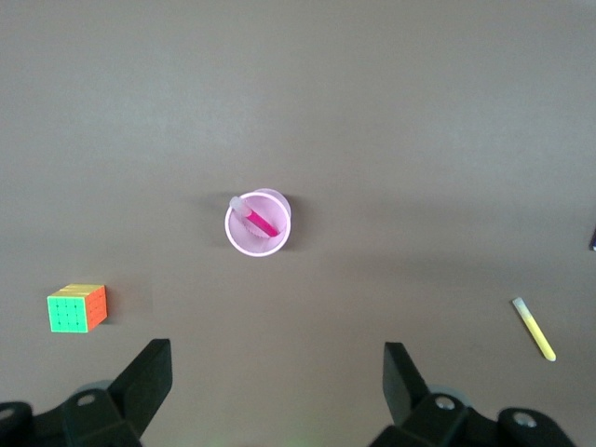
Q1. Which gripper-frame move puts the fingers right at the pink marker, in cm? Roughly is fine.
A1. You'd move 7 cm left, 6 cm up and 32 cm forward.

